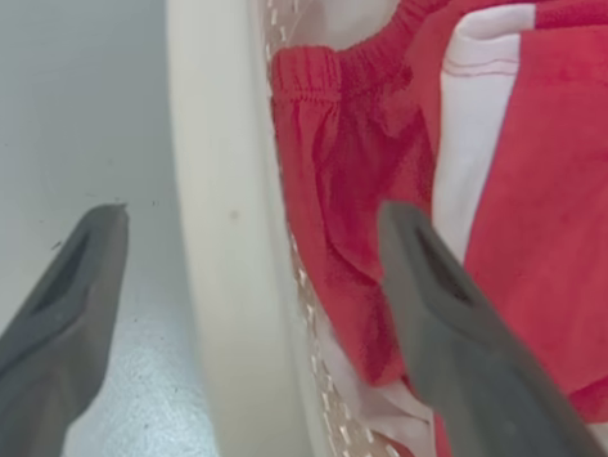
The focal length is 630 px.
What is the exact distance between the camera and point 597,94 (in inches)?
5.45

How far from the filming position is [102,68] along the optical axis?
9.20 inches

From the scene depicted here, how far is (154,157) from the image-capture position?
237 millimetres

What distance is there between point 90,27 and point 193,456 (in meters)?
0.167

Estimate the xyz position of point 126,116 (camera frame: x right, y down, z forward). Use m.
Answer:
(-0.068, -0.043, 0.235)

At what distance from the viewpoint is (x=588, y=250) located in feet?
0.466

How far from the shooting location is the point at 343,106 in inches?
7.15

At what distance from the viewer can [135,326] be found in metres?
0.238

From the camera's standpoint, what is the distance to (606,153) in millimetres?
140

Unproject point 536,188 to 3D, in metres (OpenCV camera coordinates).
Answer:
(0.051, -0.009, 0.143)

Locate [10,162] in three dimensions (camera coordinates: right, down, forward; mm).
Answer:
(-112, -25, 233)

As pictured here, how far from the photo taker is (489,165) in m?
0.143

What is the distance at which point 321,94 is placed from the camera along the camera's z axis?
17.0 cm
